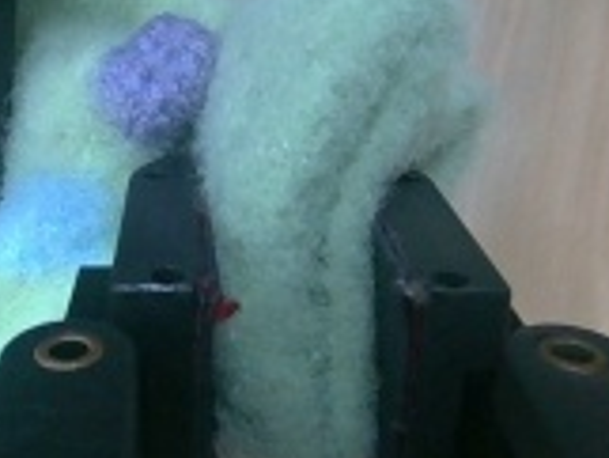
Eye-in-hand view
How far away from the viewer does point (565, 153) sit (cm)? Answer in JSON.
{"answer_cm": 22.9}
In terms of distance to the camera, which is greater: point (187, 297) or point (206, 123)? Answer in JSON.
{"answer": "point (206, 123)"}
between point (69, 380) and point (213, 70) which is further from camera
Answer in JSON.
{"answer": "point (213, 70)"}
How far is point (66, 225) from me, looking through this camera (cm)? Answer in JSON.
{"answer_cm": 9.8}
Need depth of point (361, 183) from the camera. Use cm. Answer in JSON.
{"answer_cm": 8.6}
If you measured straight from point (213, 70) to point (565, 153) with a ruler, what would you get (cm)? Answer in JSON.
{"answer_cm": 15.6}
Let me check the distance from point (361, 183) to point (206, 123). Use cm. Answer in JSON.
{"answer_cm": 1.9}
